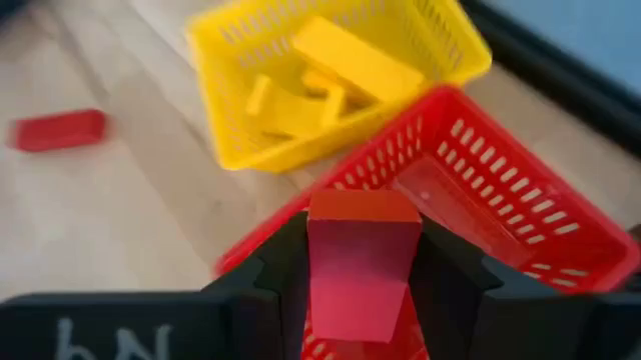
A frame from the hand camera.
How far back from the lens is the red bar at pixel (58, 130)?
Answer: around 25.7 centimetres
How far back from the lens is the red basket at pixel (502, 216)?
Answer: around 19.4 centimetres
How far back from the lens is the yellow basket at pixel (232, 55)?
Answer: around 22.6 centimetres
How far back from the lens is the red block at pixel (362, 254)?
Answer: around 9.2 centimetres
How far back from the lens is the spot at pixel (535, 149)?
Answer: around 21.0 centimetres
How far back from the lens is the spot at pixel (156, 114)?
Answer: around 26.2 centimetres
